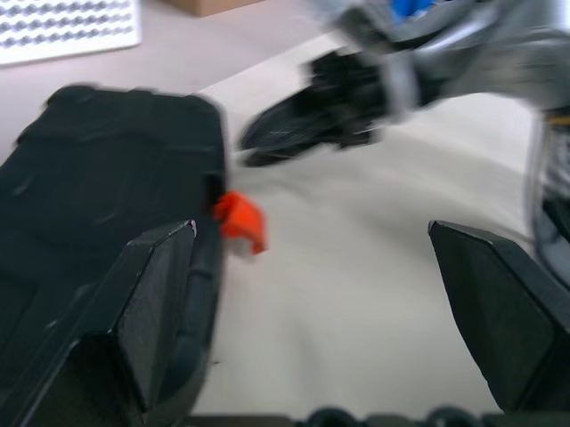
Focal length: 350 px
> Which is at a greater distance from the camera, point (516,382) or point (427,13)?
point (427,13)
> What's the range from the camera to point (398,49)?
23 cm
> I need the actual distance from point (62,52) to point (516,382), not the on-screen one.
50 cm
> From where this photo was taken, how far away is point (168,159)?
23 cm
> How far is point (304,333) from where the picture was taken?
22 cm
